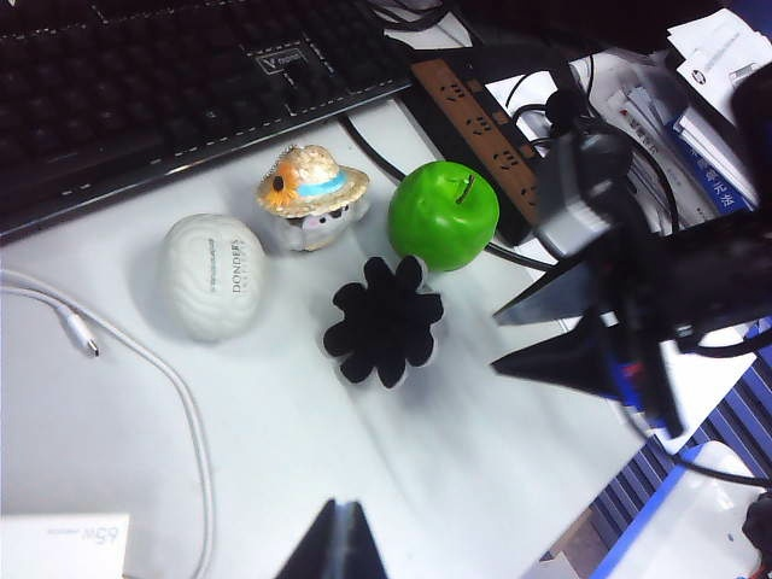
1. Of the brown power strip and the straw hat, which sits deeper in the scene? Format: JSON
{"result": "brown power strip"}
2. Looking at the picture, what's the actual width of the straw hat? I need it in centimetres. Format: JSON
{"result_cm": 4.9}
